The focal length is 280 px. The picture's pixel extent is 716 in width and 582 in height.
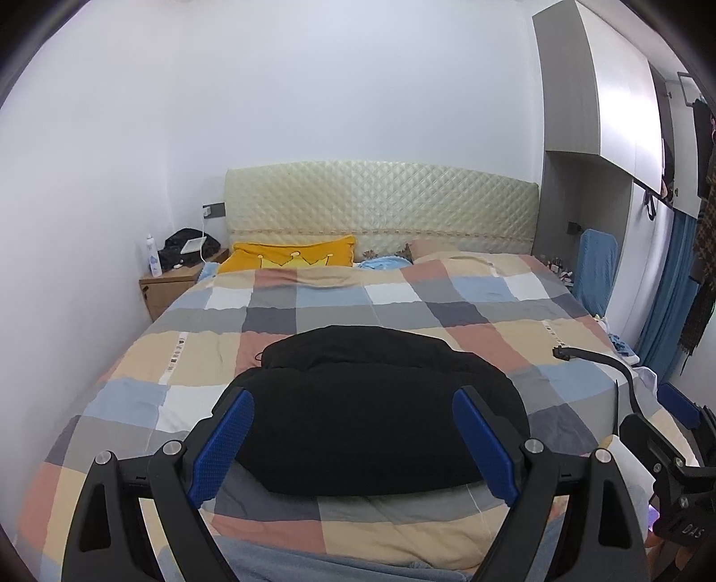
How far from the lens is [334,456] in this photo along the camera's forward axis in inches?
12.66

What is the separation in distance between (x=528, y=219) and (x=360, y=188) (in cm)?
97.5

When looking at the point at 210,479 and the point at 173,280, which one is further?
the point at 173,280

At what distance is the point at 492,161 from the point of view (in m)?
1.25

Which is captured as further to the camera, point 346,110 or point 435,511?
point 346,110

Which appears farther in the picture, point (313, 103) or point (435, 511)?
point (313, 103)

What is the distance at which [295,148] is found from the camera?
1265 mm

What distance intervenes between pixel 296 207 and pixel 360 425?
1234 mm

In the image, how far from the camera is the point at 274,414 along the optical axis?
1.123 feet

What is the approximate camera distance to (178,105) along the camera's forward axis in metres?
1.06

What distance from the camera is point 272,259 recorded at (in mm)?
1197

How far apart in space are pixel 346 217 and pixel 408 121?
0.64 m

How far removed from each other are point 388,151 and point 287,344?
3.909ft

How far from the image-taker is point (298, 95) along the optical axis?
43.82 inches

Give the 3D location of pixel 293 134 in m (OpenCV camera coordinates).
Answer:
(-0.323, -0.949, 1.225)

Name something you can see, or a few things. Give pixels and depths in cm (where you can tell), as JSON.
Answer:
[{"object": "padded headboard", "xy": [381, 215], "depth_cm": 133.9}, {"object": "blue-draped chair", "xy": [595, 273]}, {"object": "yellow pillow", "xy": [291, 259], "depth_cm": 119.4}, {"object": "checked bedspread", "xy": [402, 308], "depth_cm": 93.7}, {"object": "large black garment", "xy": [358, 403], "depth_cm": 35.8}, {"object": "wooden nightstand", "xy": [175, 286], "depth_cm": 118.9}]

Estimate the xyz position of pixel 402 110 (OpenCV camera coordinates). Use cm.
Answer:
(25.7, -106.4, 115.4)

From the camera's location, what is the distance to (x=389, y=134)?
1.22m
